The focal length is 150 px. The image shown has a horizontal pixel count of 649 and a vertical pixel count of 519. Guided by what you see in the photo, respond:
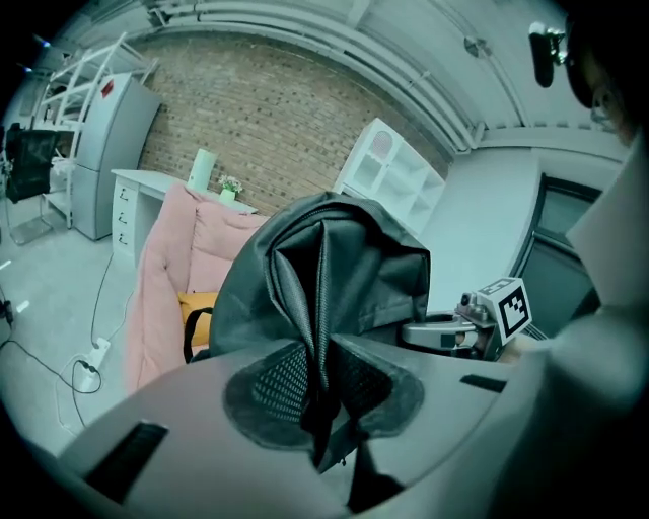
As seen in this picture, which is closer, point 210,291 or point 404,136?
point 210,291

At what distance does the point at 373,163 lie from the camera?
111.4cm

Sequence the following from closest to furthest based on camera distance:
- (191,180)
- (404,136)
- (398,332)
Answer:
(398,332) < (191,180) < (404,136)

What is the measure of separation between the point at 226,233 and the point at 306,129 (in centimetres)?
129.3

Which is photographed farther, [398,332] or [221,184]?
[221,184]

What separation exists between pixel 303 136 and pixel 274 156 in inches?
13.12

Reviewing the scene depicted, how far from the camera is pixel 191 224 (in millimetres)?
448

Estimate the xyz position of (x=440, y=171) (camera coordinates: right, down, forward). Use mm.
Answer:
(1518, -1144, 1522)

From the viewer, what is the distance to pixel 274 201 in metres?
1.373

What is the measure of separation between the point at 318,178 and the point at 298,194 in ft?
0.803

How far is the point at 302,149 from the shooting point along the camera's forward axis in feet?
4.040

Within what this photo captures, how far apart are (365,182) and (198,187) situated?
1391mm

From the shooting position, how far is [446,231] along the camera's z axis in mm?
1370

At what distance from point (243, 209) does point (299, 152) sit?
2.396ft

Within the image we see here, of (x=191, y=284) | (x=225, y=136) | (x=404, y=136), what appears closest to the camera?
(x=191, y=284)

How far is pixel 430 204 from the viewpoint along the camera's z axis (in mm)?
1336

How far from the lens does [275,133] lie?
3.692ft

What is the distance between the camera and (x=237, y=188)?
3.833 feet

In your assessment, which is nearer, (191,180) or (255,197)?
(191,180)

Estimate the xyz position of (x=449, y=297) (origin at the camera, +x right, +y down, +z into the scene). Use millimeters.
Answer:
(1142, 337, 1127)

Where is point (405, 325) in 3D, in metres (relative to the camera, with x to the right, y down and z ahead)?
(0.107, 0.085, 0.175)

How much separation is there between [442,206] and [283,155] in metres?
1.843

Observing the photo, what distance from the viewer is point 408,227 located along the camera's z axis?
4.640ft
